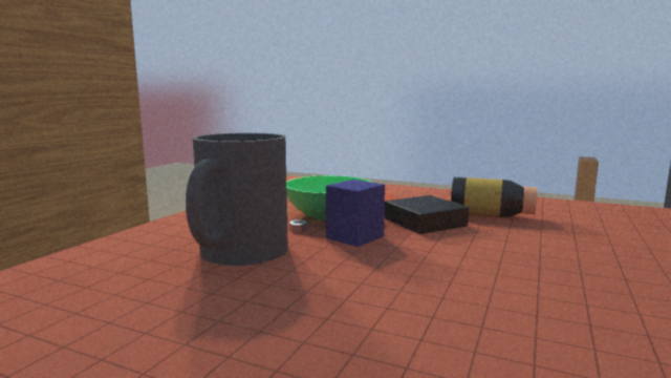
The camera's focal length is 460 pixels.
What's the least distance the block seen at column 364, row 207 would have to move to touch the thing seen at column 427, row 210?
0.035 meters

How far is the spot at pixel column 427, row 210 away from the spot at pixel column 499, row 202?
0.092 meters

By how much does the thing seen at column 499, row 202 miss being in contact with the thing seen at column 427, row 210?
0.008 meters

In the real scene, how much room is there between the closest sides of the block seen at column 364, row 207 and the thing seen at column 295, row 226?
0.031 meters

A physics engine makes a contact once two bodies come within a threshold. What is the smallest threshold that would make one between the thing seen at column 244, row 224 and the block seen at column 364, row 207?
0.040 meters

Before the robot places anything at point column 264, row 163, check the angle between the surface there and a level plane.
90°

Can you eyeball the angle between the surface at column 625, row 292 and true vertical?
90°

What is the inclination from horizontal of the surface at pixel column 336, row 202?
90°

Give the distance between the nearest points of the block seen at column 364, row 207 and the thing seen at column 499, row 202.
0.109 meters

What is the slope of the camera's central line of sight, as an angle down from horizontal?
12°

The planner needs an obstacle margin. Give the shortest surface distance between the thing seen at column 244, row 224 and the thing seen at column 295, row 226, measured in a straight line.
0.025 meters

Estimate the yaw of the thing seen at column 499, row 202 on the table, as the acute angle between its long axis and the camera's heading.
70°

